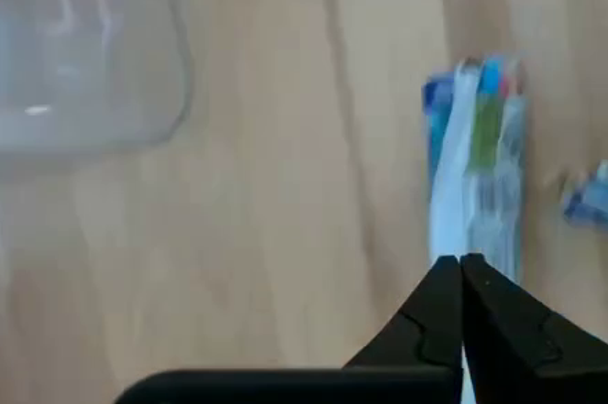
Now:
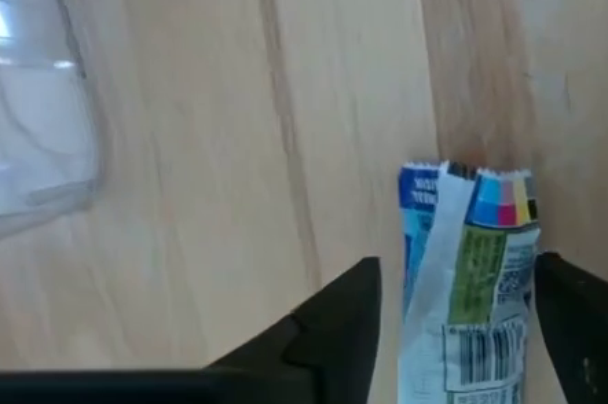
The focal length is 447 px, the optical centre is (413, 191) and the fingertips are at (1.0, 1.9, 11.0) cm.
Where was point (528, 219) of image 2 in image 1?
[516, 95]
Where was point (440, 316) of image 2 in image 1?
[462, 170]
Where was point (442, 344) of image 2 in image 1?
[464, 192]
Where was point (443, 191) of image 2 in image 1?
[458, 86]
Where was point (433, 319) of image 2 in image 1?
[456, 173]
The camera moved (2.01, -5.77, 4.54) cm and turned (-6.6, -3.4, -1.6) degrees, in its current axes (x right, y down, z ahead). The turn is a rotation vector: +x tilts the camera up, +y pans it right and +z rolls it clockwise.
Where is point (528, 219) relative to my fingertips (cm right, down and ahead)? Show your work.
Match in image 1: (516, 95)
Lens distortion: small
Without the rotation = (516, 95) rotated by (6.6, 3.4, 1.6) degrees = (552, 41)
Parallax in y = 41 − 219 = -178 px
Pixels from centre = 41 − 191 = -150 px
Depth = (focal length × move down − pixels from centre × move ahead) / parallax = (447 × (-5.77) − (-150) × 4.54) / (-178) = (-2579.19 − (-681)) / (-178) = -1898.19 / (-178) = 10.7 cm
Right of the camera = (x − centre x) × depth / focal length = (528 − 413) × 10.7 / 447 = 2.8 cm
Down from the camera = (y − centre y) × depth / focal length = (219 − 191) × 10.7 / 447 = 0.7 cm
From the fingertips = (right, down, depth) − fingertips = (2.8, 0.7, 10.7) − (1.0, 1.9, 11.0) = (1.8, -1.2, -0.3) cm
Between the fingers? maybe
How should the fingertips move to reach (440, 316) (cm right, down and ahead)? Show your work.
Match in image 1: (462, 170)
Lens distortion: small
Without the rotation = (462, 170) rotated by (6.6, 3.4, 1.6) degrees = (491, 119)
Parallax in y = 119 − 316 = -197 px
Pixels from centre = 119 − 191 = -72 px
Depth = (focal length × move down − pixels from centre × move ahead) / parallax = (447 × (-5.77) − (-72) × 4.54) / (-197) = (-2579.19 − (-326.88)) / (-197) = -2252.31 / (-197) = 11.4 cm
Right of the camera = (x − centre x) × depth / focal length = (440 − 413) × 11.4 / 447 = 0.7 cm
Down from the camera = (y − centre y) × depth / focal length = (316 − 191) × 11.4 / 447 = 3.2 cm
From the fingertips = (right, down, depth) − fingertips = (0.7, 3.2, 11.4) − (1.0, 1.9, 11.0) = (-0.3, 1.3, 0.4) cm
Between the fingers? maybe
